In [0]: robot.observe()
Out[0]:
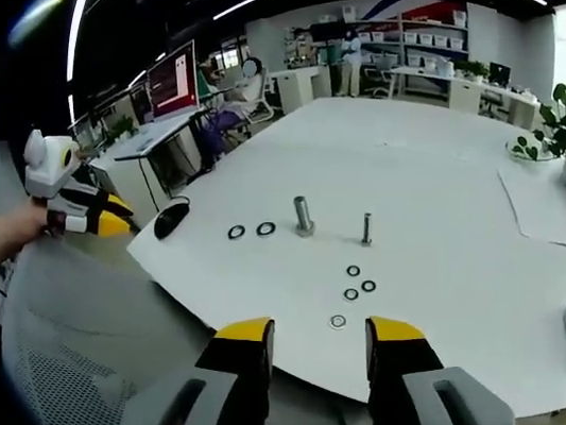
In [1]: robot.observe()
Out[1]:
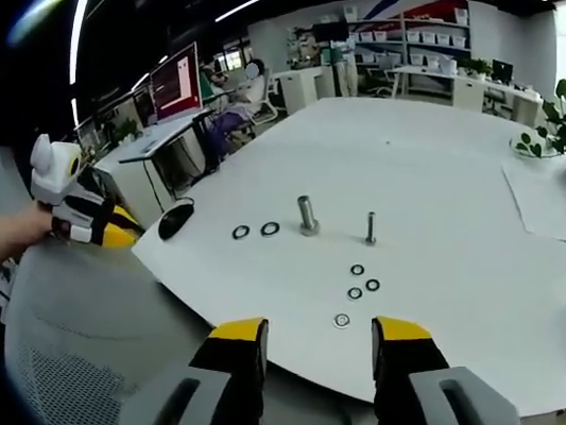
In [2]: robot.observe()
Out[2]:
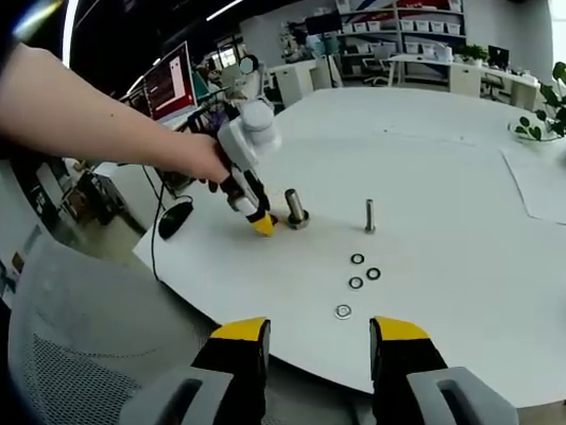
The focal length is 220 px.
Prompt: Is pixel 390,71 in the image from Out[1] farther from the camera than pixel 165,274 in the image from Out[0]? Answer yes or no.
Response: Yes

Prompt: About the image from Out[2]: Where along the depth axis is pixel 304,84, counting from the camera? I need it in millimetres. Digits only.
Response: 3298

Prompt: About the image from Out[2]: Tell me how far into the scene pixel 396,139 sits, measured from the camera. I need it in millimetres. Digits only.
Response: 502

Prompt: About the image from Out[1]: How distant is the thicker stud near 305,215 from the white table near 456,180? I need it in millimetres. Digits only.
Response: 346

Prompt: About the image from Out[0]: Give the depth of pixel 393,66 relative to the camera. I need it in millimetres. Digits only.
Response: 3898

